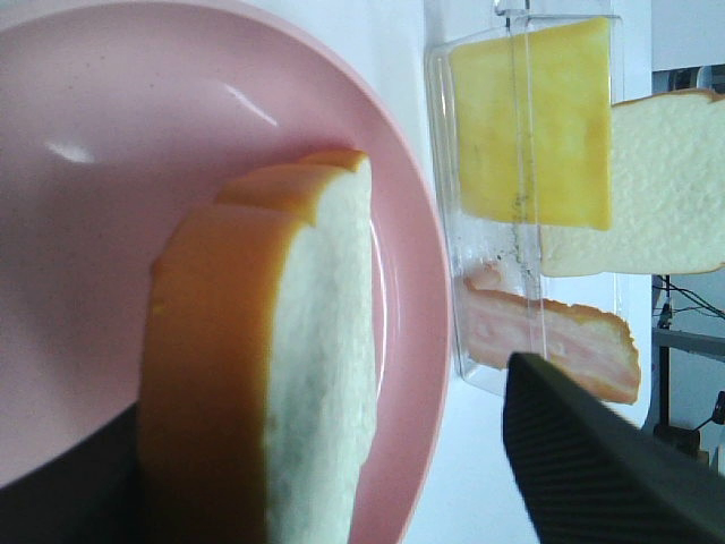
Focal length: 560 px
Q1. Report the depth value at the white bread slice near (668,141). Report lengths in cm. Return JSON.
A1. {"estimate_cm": 30.3}

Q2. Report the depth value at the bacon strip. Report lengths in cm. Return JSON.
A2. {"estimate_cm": 24.3}

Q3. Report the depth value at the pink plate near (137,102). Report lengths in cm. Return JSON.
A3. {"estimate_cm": 14.8}

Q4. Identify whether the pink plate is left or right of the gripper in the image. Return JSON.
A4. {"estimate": "left"}

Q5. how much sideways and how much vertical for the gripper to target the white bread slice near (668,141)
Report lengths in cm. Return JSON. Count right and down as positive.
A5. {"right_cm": 16.9, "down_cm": -1.8}

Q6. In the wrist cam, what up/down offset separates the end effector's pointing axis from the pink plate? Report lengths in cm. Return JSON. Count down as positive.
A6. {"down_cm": -5.5}

